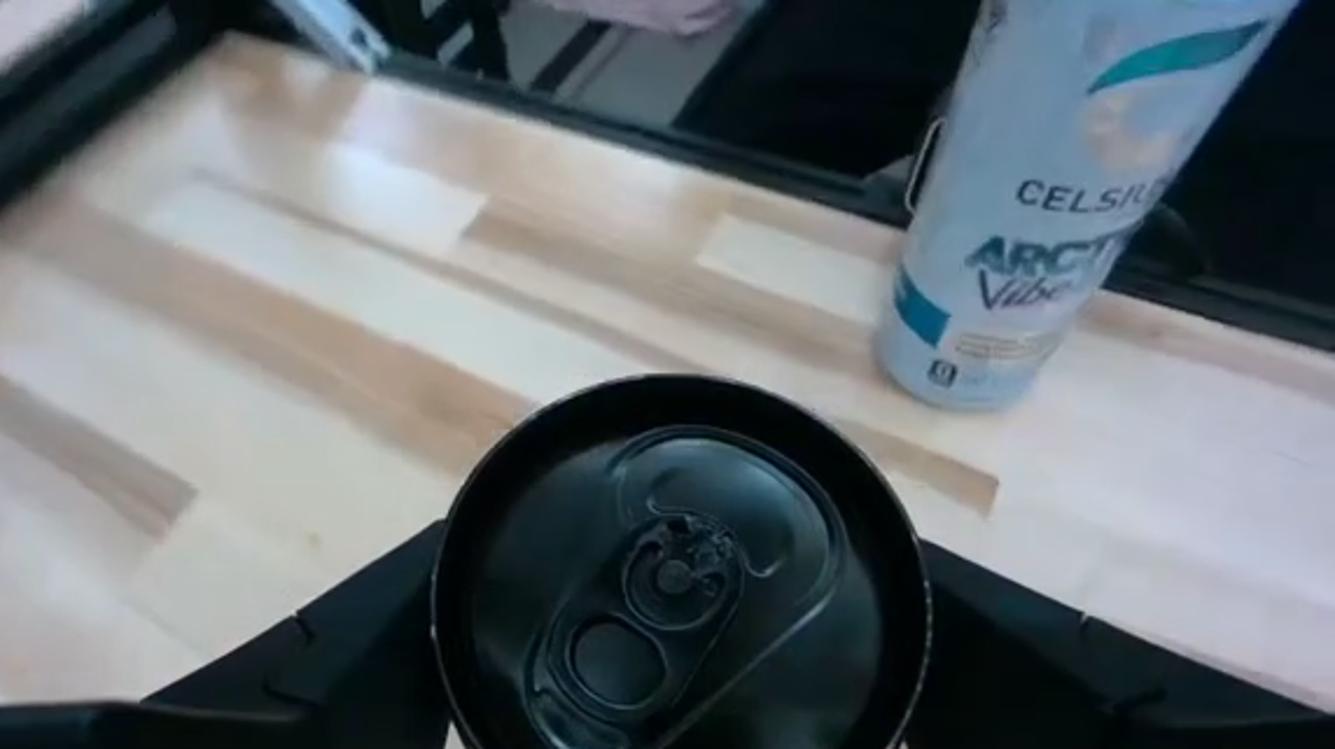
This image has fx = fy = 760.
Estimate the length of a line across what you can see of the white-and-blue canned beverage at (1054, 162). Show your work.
Real size ~ 5.6 cm
Edges: (955, 93), (1139, 221)
Size in the image = sqrt((1139 - 955)**2 + (221 - 93)**2) = 224 px
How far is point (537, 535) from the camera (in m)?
0.096
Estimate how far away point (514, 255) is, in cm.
36.6
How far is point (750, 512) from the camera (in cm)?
9.6
